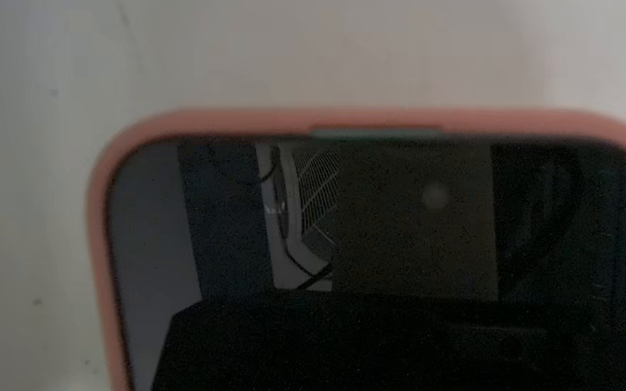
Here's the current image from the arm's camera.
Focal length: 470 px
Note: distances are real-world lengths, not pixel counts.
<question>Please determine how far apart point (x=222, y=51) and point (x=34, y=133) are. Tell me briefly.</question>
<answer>About 1.3 in apart.</answer>
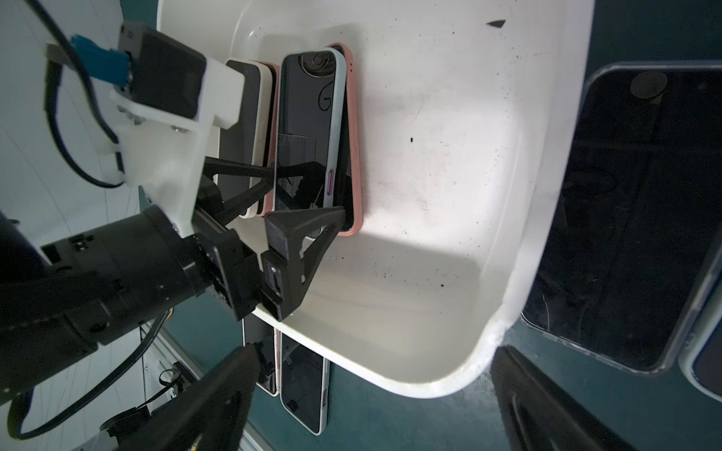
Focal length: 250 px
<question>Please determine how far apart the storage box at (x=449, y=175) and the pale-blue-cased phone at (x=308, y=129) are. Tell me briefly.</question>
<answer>About 4.8 in apart.</answer>
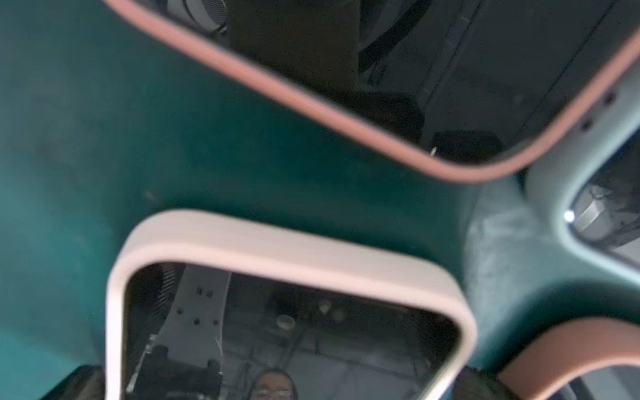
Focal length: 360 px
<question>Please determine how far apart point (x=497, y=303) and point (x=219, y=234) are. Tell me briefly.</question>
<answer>About 2.7 in apart.</answer>
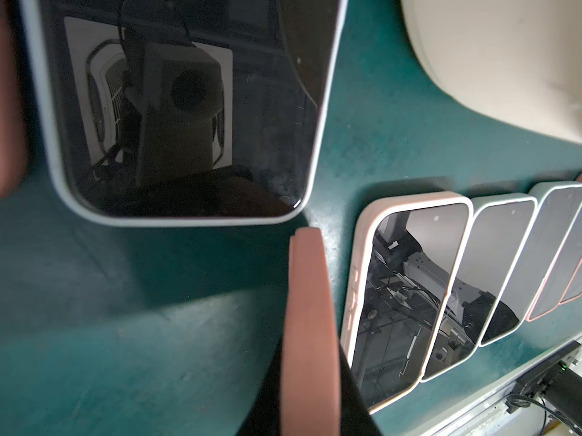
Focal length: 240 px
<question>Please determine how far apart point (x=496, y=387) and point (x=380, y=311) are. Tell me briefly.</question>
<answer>About 13.0 in apart.</answer>
